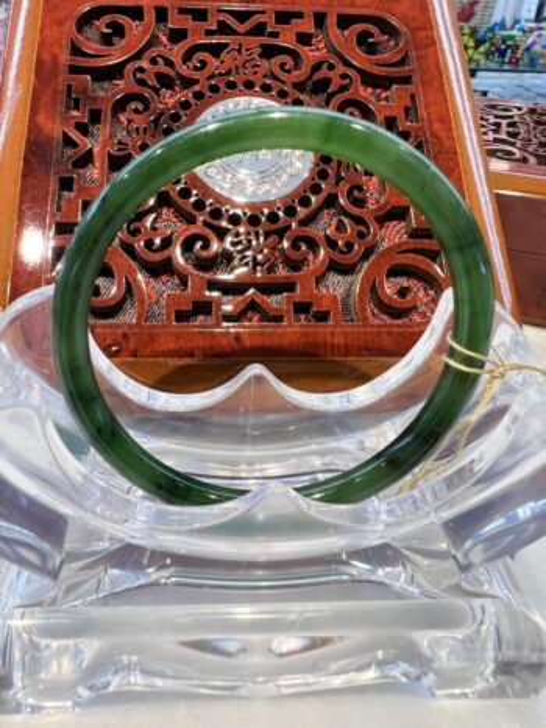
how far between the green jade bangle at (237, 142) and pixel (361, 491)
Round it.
Roughly 6 cm in a straight line.
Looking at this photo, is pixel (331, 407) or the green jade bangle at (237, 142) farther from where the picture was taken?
That's pixel (331, 407).
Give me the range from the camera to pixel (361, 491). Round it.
It's roughly 21 cm from the lens.
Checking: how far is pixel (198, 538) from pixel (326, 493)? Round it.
Approximately 3 cm.
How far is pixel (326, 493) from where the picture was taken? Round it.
About 21 cm from the camera.
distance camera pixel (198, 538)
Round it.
19 cm from the camera.
